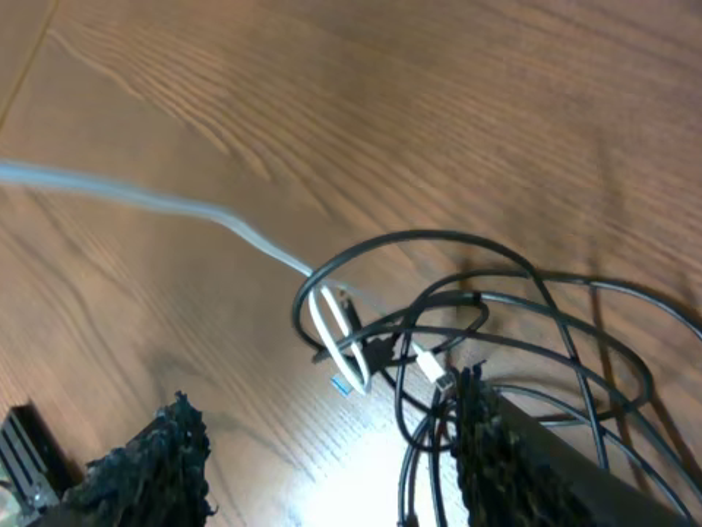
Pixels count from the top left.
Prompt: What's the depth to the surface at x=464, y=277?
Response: Around 339 millimetres.

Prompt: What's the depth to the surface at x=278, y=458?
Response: Around 385 millimetres.

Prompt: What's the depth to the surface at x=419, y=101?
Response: Around 376 millimetres.

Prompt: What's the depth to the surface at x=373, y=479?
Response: Around 349 millimetres.

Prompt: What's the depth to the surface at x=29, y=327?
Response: Around 566 millimetres.

